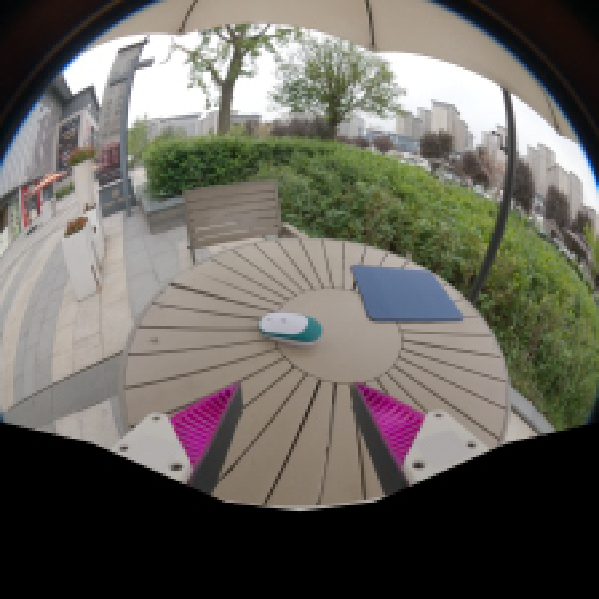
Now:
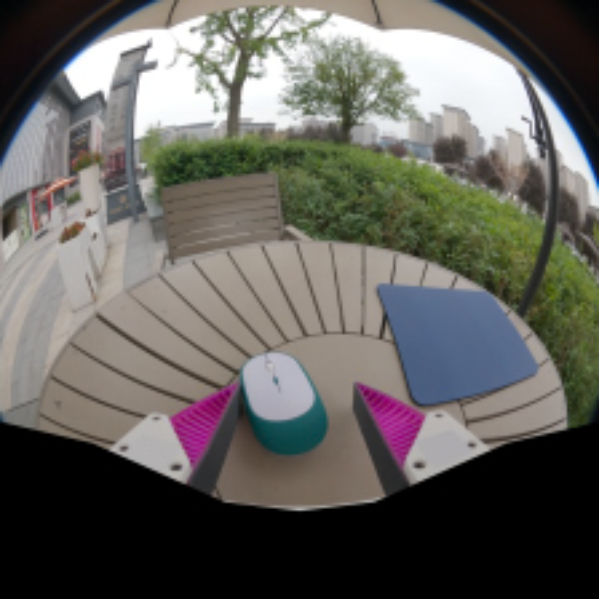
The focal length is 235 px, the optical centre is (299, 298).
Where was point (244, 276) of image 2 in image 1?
[271, 260]
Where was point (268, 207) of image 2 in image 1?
[269, 208]
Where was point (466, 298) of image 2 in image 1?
[412, 276]
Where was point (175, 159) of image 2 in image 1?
[171, 156]
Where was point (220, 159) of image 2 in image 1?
[213, 156]
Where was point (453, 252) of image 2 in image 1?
[424, 245]
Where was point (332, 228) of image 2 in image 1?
[318, 223]
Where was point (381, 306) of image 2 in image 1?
[353, 276]
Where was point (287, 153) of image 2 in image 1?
[276, 151]
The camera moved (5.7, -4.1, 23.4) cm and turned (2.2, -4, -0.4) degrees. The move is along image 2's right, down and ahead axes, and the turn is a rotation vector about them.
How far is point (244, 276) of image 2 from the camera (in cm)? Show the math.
Same point in image 1: (271, 260)
Lens distortion: small
With the camera's turn undone = (271, 260) rotated by (-2.2, 4, 0.4) degrees = (288, 269)
Shift in x = 288 − 244 = 44 px
Pixels from centre = 288 − 299 = -11 px
Depth = (focal length × move right − pixels from centre × move ahead) / shift = (235 × 5.7 − (-11) × 23.4) / 44 = (1339.5 − (-257.4)) / 44 = 1596.9 / 44 = 36.3 cm
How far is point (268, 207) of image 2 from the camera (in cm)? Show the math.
Same point in image 1: (269, 208)
Lens distortion: too large to triangulate
Depth by eye ≈ 86.6 cm
